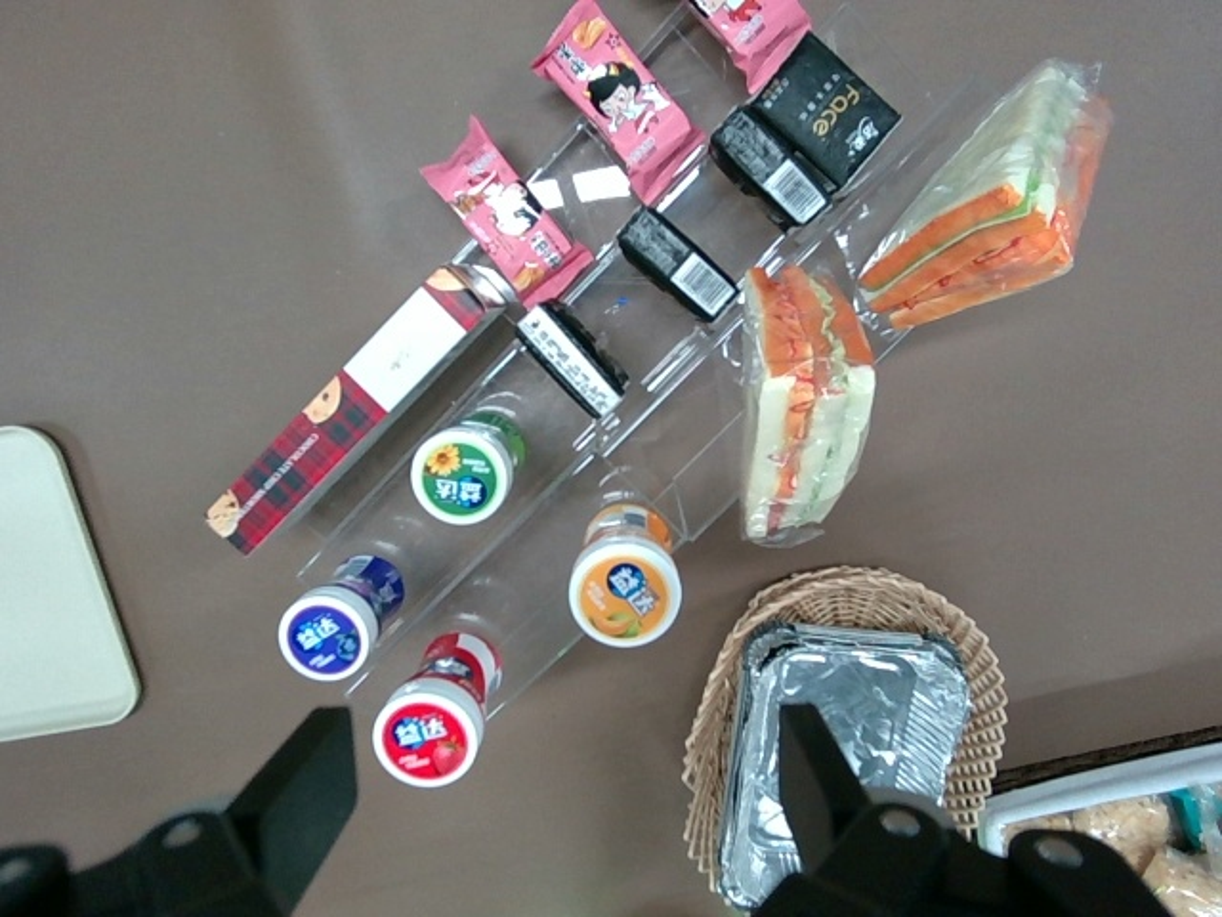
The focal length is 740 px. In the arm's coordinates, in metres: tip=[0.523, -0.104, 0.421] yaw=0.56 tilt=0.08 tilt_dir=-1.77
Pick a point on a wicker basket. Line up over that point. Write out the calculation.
Wicker basket: pixel (842, 597)
Spot straight below the gripper: (641, 423)
Offset right in the image ~ 0.149 m
Offset up in the image ~ -0.125 m
Image right, in the arm's axes = (cos(yaw), sin(yaw)) = (cos(0.56), sin(0.56)) = (0.847, 0.531)
Image up, in the arm's axes = (-sin(yaw), cos(yaw)) = (-0.531, 0.847)
Move = offset right * image right + offset up * image up = 0.149 * (0.847, 0.531) + (-0.125) * (-0.531, 0.847) = (0.193, -0.027) m
Goal = tip + move = (0.523, -0.104) + (0.193, -0.027) = (0.716, -0.131) m
Length of the move = sqrt(0.193**2 + (-0.027)**2) = 0.195 m
Lined up already (within 0.02 m)? 0.195 >= 0.02, so no
